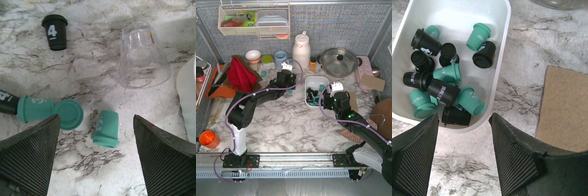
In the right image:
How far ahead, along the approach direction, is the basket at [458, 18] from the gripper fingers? approximately 24.8 cm
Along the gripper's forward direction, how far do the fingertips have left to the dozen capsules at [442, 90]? approximately 7.3 cm
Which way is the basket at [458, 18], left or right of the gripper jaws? left
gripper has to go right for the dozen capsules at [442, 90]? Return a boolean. false
